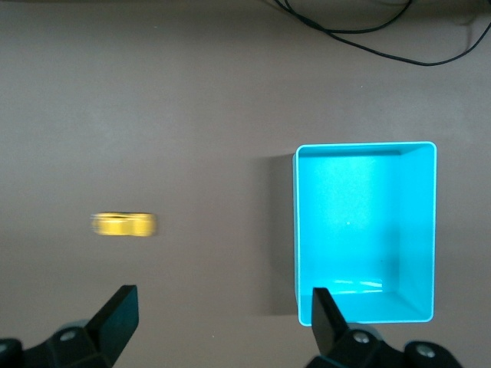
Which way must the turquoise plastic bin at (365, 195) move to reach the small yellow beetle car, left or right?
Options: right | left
left
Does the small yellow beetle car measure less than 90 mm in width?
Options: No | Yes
Yes
